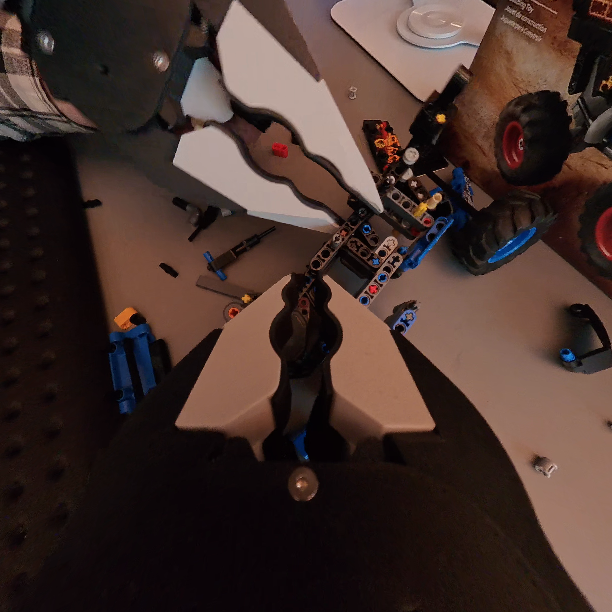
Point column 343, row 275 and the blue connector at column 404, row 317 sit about 73 millimetres from each other.
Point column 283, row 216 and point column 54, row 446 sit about 184 millimetres from each other.
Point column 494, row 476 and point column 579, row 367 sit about 167 millimetres from each other.
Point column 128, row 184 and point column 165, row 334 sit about 158 millimetres from each other.
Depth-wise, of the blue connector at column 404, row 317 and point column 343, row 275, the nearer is the blue connector at column 404, row 317.
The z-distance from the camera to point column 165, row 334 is 189 millimetres.
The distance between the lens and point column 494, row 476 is 54 millimetres.
